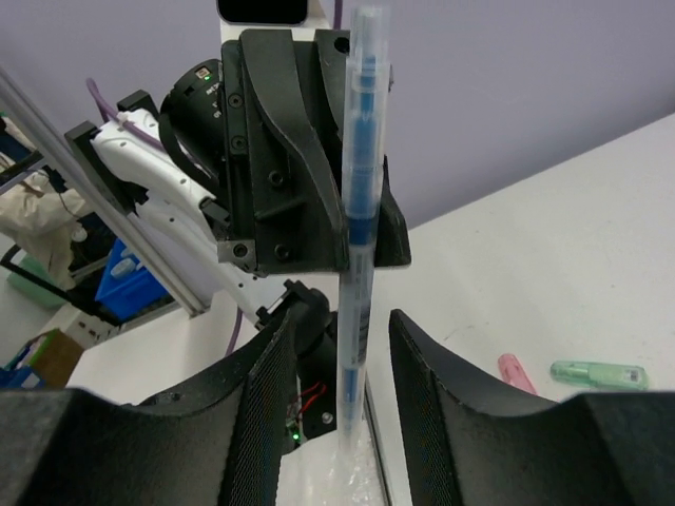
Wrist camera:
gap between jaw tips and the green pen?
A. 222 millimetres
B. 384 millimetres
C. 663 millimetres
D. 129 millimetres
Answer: B
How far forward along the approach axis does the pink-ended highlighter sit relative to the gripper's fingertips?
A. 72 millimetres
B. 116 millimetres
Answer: B
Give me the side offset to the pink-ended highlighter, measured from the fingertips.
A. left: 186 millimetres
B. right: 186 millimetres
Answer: B
